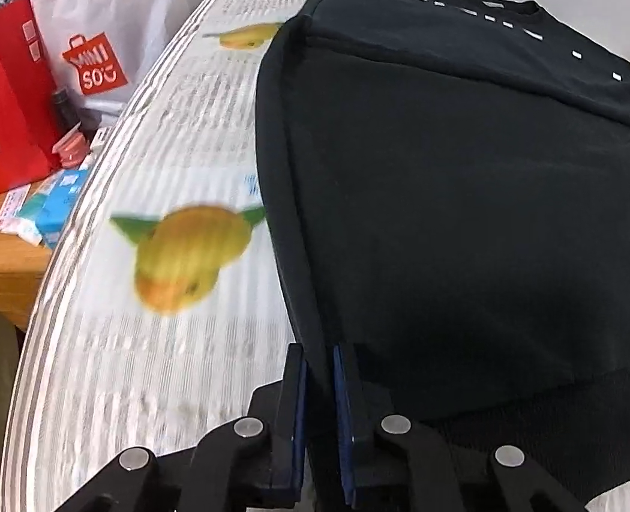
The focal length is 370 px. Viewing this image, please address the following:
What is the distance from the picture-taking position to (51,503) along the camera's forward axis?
3.53 inches

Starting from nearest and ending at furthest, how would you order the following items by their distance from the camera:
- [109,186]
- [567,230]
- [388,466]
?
1. [388,466]
2. [567,230]
3. [109,186]

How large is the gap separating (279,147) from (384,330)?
0.100 m

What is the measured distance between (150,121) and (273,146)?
109mm

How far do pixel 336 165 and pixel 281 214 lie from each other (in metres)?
0.046

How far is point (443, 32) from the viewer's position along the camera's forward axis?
0.959 ft

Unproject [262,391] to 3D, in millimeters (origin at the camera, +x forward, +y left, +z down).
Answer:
(95, 14, 36)

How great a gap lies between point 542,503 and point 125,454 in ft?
0.287

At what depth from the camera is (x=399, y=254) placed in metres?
0.144

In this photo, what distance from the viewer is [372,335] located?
0.125m

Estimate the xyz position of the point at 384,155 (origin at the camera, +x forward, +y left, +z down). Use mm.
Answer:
(185, -36, -52)

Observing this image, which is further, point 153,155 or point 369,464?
point 153,155

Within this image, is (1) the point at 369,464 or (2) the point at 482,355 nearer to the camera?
(1) the point at 369,464

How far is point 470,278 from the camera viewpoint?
0.447 feet

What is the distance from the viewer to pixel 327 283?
13.6 cm

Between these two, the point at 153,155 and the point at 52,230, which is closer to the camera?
the point at 153,155

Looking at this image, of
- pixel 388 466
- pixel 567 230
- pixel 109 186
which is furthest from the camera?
pixel 109 186

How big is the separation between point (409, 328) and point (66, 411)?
0.452 feet

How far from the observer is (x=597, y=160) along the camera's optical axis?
19.3 cm

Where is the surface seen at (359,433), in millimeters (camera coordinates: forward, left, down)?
(74, -10, 39)

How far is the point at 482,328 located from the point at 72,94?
0.586 m

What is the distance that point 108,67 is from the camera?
393 mm

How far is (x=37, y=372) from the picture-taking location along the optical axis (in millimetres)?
123
